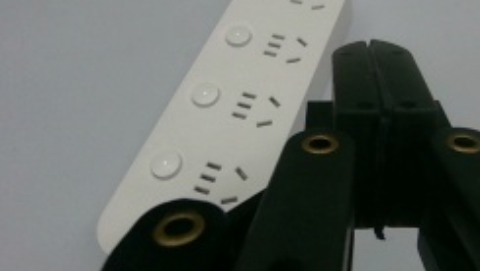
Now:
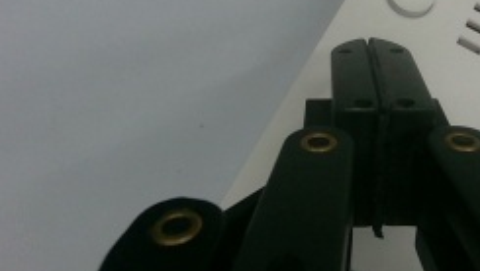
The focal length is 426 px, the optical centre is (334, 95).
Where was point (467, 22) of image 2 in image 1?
[268, 43]
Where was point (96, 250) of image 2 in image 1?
[81, 209]
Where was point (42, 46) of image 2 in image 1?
[44, 111]
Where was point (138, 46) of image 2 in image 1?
[100, 100]
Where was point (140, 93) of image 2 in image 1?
[102, 124]
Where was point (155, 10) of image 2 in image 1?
[110, 81]
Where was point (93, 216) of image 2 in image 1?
[78, 192]
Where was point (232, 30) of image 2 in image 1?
[154, 82]
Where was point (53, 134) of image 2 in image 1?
[53, 154]
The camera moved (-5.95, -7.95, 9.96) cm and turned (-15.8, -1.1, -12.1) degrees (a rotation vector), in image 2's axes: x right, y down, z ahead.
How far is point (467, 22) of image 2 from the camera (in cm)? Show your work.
In image 1: (268, 43)
Lens distortion: small
Without the rotation = (268, 43) rotated by (15.8, 1.1, 12.1) degrees = (298, -96)
Parallax in x = 298 - 467 = -169 px
Pixels from centre = 298 - 334 = -36 px
Depth = (focal length * move right - pixels from centre * move ahead) / parallax = (426 * (-5.95) - (-36) * 9.96) / (-169) = (-2534.7 - (-358.56)) / (-169) = -2176.14 / (-169) = 12.9 cm
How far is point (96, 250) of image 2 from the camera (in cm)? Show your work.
In image 1: (81, 209)
Lens distortion: small
Without the rotation = (81, 209) rotated by (15.8, 1.1, 12.1) degrees = (91, 37)
Parallax in y = 37 - 250 = -213 px
Pixels from centre = 37 - 95 = -58 px
Depth = (focal length * move down - pixels from centre * move ahead) / parallax = (426 * (-7.95) - (-58) * 9.96) / (-213) = (-3386.7 - (-577.68)) / (-213) = -2809.02 / (-213) = 13.2 cm
